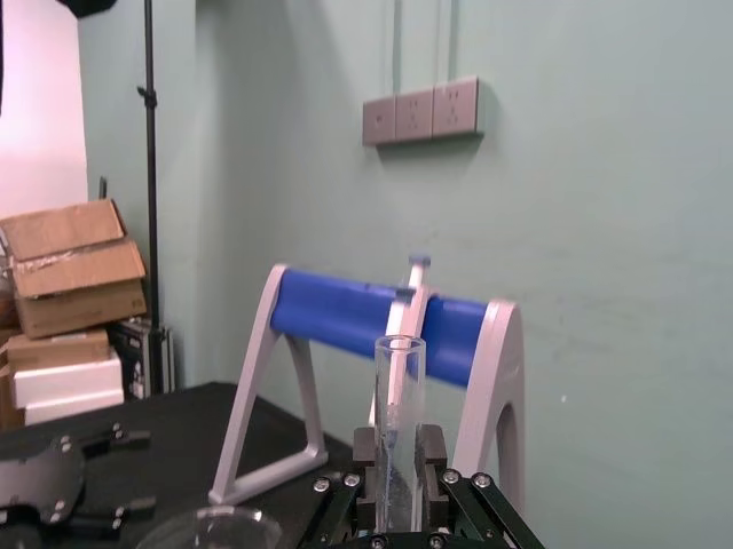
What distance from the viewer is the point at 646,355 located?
63.2 centimetres

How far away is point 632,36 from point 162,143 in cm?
157.1

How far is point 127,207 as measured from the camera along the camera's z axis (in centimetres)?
202.6

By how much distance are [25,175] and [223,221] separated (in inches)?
60.93

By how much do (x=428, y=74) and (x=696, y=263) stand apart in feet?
1.804

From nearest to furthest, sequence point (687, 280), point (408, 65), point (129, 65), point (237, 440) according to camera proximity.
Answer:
1. point (237, 440)
2. point (687, 280)
3. point (408, 65)
4. point (129, 65)

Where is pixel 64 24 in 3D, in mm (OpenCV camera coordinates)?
(-1556, -1310, 2274)

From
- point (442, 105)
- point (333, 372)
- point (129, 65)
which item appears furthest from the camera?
point (129, 65)

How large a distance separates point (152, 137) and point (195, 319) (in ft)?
2.334

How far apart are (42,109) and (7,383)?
1479 millimetres

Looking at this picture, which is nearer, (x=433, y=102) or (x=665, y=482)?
(x=665, y=482)

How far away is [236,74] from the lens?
129.6cm

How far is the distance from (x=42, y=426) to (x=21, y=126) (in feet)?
7.179

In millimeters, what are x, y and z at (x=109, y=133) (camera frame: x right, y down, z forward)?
(-1234, -702, 2109)

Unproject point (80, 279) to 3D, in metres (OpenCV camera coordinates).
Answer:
(-1.051, -0.008, 1.619)

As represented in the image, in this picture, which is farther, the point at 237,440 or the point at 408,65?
the point at 408,65

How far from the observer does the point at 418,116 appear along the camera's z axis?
82.7 cm

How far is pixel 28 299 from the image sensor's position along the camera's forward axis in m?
1.559

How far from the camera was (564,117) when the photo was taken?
2.243ft

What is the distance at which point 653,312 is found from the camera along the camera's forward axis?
0.623 meters

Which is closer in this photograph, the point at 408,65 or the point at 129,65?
the point at 408,65

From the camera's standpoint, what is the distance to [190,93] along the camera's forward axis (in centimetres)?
149.0

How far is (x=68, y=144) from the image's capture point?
2337 millimetres
